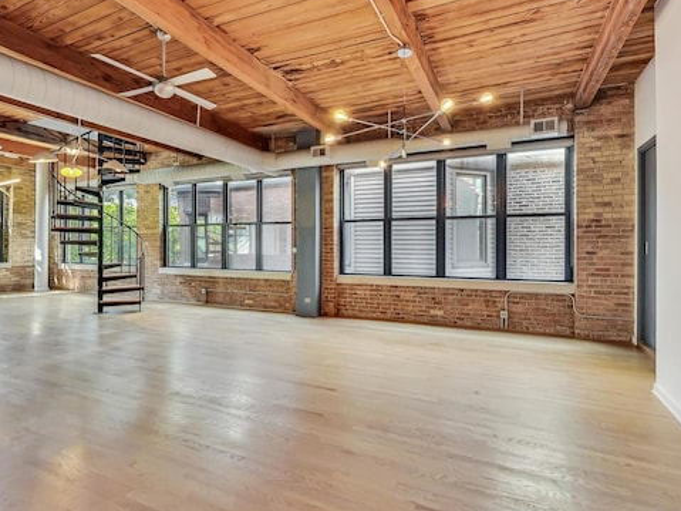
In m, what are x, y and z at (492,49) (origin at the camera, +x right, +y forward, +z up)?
(1.52, 4.21, 2.06)

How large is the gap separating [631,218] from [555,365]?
7.74 ft

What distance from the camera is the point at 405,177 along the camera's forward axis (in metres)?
6.89

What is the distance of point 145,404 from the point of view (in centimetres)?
312

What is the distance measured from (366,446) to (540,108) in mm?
5243

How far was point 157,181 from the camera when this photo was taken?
822 centimetres

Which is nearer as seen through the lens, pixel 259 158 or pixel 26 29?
pixel 26 29

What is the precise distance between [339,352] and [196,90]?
3.73 metres

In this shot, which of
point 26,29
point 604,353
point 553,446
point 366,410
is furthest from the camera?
point 604,353

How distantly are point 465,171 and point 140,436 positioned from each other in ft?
18.4

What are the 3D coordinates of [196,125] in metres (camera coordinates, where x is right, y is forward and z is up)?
(-1.99, 5.71, 1.79)

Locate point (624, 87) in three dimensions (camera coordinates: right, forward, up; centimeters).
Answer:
(354, 529, 209)

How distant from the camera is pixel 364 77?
4.85 m

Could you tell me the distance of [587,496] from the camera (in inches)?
79.8

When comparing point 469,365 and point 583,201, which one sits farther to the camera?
point 583,201

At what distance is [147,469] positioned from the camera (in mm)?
2211

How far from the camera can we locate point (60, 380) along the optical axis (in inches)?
144

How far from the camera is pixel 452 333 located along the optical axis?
5.79m

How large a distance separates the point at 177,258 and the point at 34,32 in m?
5.74

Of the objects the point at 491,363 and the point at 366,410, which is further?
the point at 491,363

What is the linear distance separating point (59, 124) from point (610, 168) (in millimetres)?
8306

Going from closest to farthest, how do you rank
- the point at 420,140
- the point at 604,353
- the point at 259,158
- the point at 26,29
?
the point at 26,29
the point at 604,353
the point at 420,140
the point at 259,158

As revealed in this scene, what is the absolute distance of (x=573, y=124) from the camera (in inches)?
220
